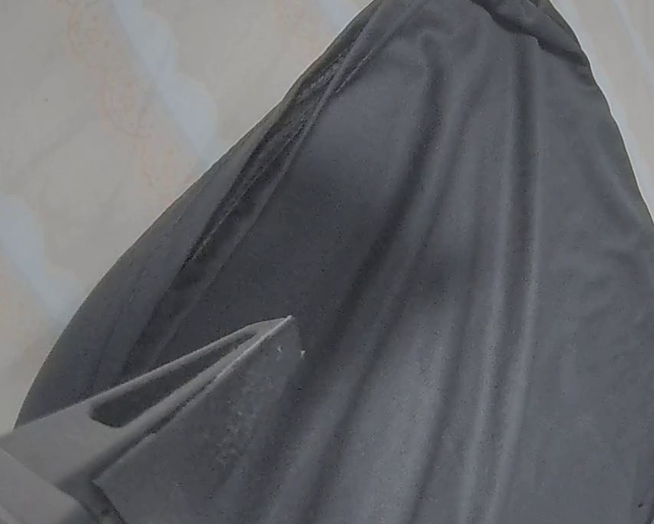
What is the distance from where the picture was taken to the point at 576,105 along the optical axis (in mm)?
200

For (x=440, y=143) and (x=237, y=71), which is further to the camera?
(x=440, y=143)

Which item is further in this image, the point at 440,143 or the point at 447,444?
the point at 447,444

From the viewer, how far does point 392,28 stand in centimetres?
16.0

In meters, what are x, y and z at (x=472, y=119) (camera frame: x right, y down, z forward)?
(0.069, -0.069, 0.179)

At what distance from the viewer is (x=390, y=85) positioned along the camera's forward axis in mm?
166

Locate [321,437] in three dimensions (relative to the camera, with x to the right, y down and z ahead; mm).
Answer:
(-6, 77, 183)

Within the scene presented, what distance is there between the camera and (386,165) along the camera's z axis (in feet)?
0.561

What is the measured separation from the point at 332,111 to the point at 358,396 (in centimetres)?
12.4

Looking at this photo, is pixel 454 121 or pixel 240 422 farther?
pixel 454 121

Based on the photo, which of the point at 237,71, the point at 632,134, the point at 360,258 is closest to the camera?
the point at 237,71

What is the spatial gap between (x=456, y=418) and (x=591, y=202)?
154 millimetres

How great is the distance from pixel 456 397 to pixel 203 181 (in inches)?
6.11

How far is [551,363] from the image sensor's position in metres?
0.225

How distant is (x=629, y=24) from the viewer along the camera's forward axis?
0.216m

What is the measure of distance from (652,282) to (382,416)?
22.9cm

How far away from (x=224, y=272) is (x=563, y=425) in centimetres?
22.6

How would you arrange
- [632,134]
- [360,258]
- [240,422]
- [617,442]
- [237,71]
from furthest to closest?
1. [617,442]
2. [632,134]
3. [360,258]
4. [237,71]
5. [240,422]

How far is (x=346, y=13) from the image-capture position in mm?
157

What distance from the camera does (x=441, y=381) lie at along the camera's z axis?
19.9 centimetres

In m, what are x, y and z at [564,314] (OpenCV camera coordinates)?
(0.141, 0.040, 0.223)

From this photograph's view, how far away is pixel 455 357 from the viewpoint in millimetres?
199

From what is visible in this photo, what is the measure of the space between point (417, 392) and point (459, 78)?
0.156 metres
